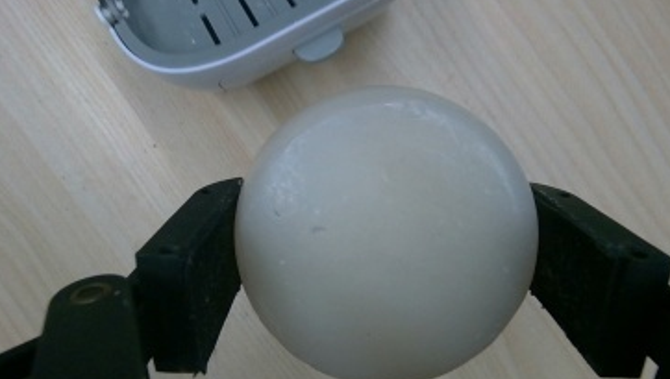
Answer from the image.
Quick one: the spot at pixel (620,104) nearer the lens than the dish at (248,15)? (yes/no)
No
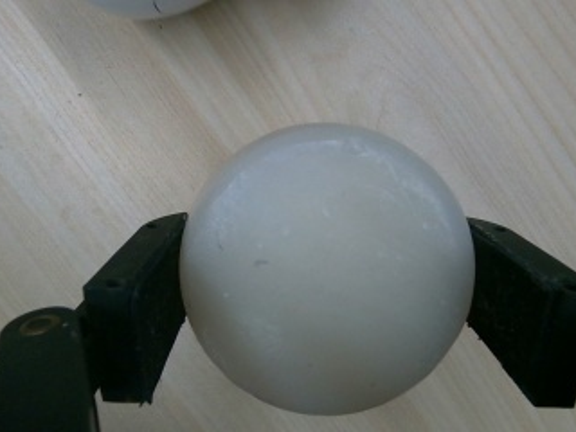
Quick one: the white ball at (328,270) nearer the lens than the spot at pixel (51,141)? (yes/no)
Yes
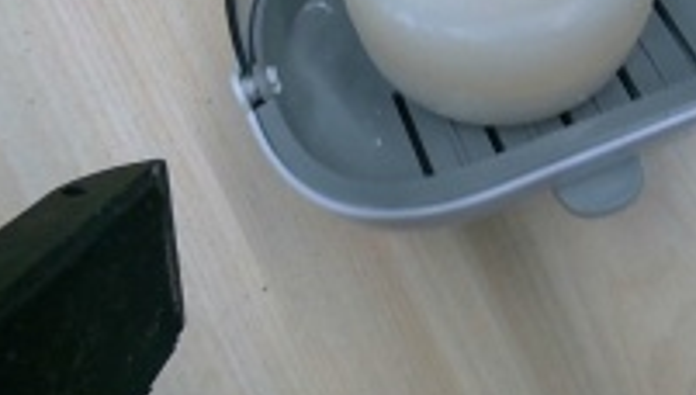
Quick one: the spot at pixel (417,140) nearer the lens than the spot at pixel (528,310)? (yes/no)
Yes
